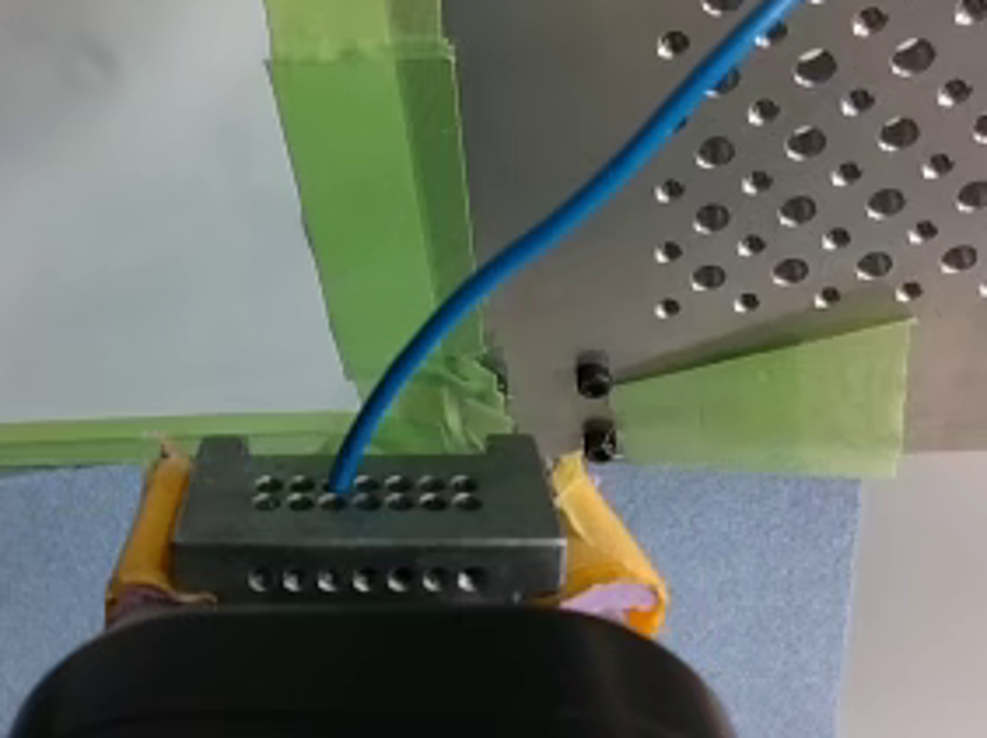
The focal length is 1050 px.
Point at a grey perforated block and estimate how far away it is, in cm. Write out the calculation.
Position in the image: (365, 515)
Opposite edges: (176, 519), (558, 519)
Span in pixels = 558 − 176 = 382 px
Actual span ≈ 4.2 cm
Distance = focal length × actual span / span in pixels = 1050 × 4.2 / 382 = 11.5 cm
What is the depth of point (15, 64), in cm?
26.0
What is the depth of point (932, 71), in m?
0.233
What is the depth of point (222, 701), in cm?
7.6
